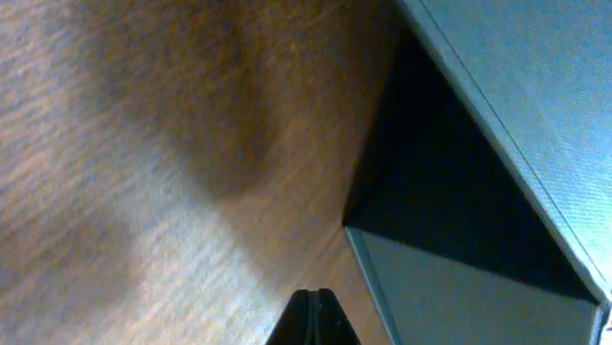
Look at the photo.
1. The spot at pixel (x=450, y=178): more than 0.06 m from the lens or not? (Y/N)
Y.
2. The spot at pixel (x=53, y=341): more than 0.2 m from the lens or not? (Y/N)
N.
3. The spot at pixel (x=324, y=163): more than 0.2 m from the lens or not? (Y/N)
N.
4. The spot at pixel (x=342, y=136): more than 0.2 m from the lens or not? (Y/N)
N.
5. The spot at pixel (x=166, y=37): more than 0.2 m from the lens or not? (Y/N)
N.
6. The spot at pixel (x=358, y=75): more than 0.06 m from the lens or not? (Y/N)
Y.
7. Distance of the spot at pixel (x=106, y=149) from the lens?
0.084 m.
